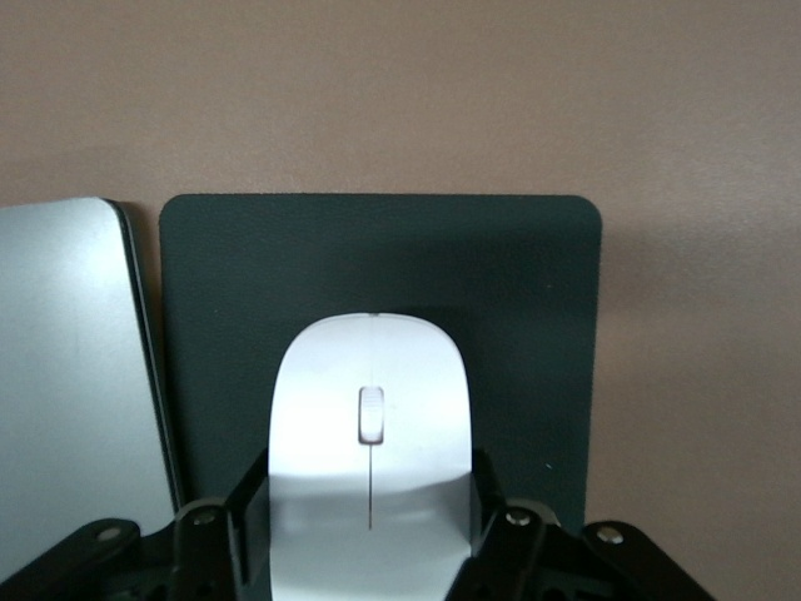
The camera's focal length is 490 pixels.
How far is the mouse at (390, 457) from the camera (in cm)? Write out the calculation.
True size ~ 5.6 cm
Opposite edges: (269, 457), (472, 457)
Size in the image = 472 - 269 = 203 px
Depth = focal length * true size / size in the image = 490 * 5.6 / 203 = 13.5 cm
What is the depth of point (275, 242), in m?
0.18
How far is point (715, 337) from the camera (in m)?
0.18
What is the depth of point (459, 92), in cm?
17.2
